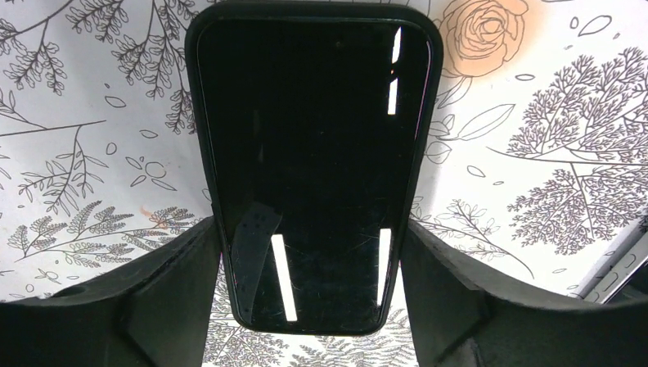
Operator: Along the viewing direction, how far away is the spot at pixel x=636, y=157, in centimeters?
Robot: Approximately 13 centimeters.
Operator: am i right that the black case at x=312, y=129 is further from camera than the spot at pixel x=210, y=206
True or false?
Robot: false
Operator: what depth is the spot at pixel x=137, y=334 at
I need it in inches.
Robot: Looks like 3 inches.
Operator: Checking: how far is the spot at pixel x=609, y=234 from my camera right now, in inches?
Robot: Looks like 6 inches.
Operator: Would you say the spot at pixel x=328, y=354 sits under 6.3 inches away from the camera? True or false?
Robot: false
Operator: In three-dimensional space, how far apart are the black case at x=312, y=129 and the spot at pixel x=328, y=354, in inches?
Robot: The distance is about 6 inches.
